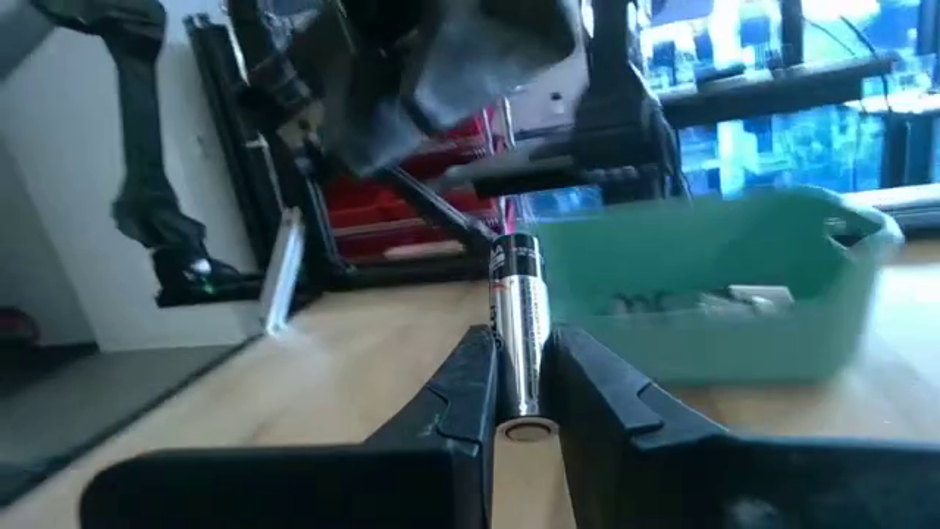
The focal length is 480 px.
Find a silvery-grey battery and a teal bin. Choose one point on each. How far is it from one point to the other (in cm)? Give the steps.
Silvery-grey battery: pixel (520, 321), depth ~ 9.5 cm
Teal bin: pixel (787, 237), depth ~ 32.2 cm
Offset in the image plane ~ 20.4 cm
Depth offset = 32.2 - 9.5 = 22.7 cm
Distance = sqrt(offset in the image plane**2 + depth offset**2) = sqrt(20.4**2 + 22.7**2) = 30.5 cm
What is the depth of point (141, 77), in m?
0.604
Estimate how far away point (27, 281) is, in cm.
298.9
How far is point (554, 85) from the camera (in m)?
2.476
